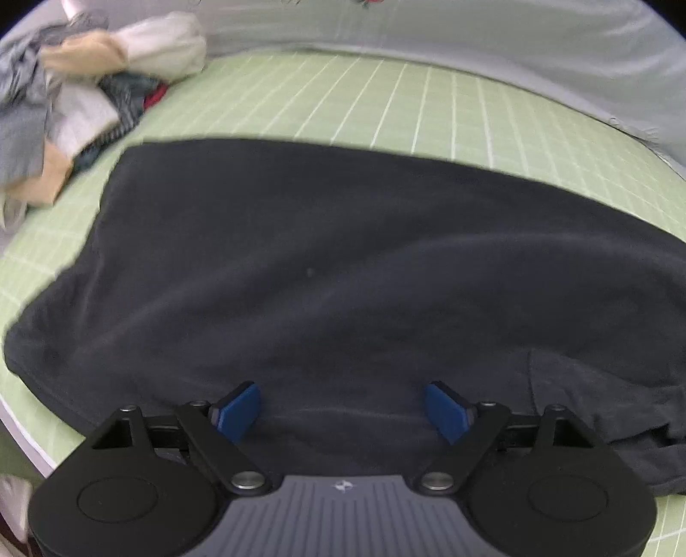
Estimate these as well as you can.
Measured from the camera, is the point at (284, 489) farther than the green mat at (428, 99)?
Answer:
No
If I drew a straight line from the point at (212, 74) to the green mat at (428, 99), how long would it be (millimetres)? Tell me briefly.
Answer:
362 millimetres
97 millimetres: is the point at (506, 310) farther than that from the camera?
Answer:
Yes
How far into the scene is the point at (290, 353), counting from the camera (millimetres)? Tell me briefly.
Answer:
Around 158 millimetres.
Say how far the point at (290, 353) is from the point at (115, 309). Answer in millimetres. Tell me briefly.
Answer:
Around 136 millimetres.
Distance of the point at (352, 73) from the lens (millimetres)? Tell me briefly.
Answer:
Looks like 363 millimetres.
